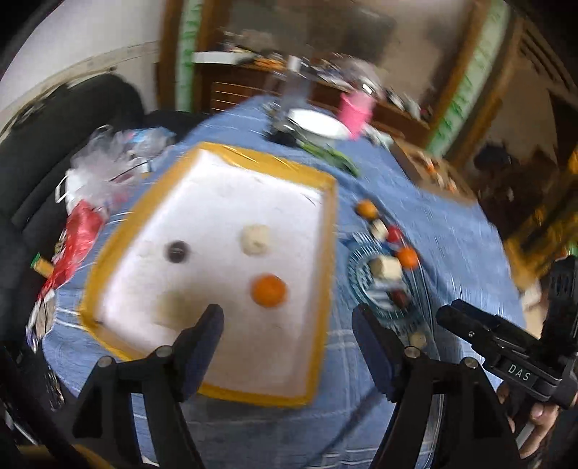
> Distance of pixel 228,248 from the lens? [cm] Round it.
26
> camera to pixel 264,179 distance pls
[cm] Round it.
35
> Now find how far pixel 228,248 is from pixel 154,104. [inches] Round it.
55
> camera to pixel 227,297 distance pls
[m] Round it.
0.22
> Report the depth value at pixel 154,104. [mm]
1002
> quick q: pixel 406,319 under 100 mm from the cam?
no
